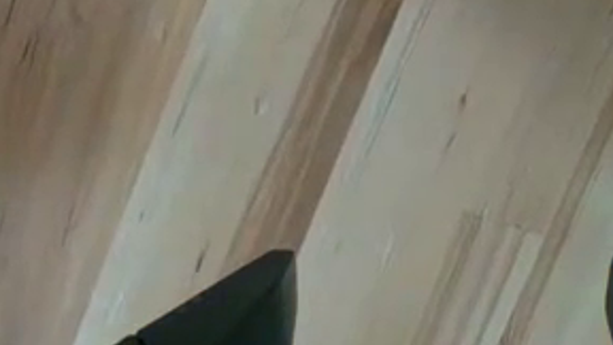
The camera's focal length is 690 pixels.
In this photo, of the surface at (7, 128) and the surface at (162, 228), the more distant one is the surface at (162, 228).
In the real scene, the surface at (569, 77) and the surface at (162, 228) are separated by 4.9 inches, point to point.
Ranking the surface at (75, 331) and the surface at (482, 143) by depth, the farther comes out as the surface at (482, 143).
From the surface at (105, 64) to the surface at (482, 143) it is 4.0 inches.
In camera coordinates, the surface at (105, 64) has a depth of 5.3 inches.
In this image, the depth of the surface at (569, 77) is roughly 7.7 inches.
